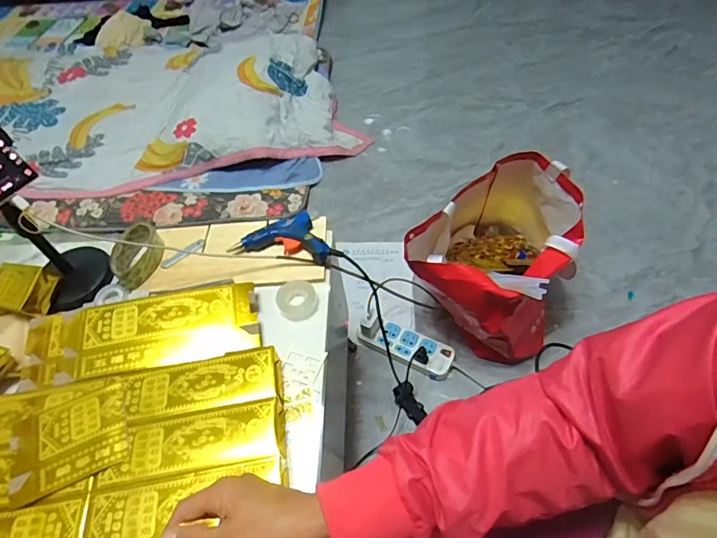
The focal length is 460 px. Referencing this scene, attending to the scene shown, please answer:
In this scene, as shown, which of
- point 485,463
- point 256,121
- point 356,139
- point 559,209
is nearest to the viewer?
point 485,463

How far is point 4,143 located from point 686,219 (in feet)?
4.503

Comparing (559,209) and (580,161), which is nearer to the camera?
(559,209)

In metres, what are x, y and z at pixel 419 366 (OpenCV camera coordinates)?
(0.125, 0.201, 0.939)

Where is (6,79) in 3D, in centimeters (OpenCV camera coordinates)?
(-121.4, -65.4, 157.7)

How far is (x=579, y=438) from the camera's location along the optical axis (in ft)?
1.064

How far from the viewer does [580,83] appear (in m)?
1.494

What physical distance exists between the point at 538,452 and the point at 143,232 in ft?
2.007

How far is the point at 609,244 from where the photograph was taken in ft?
3.643

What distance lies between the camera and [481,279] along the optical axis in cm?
76.7

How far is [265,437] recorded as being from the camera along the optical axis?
0.495 metres

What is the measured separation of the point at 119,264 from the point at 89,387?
181 mm

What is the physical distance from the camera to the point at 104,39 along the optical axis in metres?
1.688

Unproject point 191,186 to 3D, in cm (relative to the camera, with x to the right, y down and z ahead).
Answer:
(-45.4, -22.5, 124.3)

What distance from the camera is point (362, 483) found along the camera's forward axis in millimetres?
356

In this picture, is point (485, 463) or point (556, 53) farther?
point (556, 53)

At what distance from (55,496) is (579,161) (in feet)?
4.444

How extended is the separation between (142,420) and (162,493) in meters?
0.085

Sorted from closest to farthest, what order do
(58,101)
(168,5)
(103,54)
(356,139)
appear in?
(356,139) → (58,101) → (103,54) → (168,5)

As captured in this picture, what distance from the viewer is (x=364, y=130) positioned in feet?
4.581

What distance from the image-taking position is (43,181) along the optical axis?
1.269 m

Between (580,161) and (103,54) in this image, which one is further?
(103,54)

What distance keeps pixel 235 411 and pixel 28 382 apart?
0.911 ft
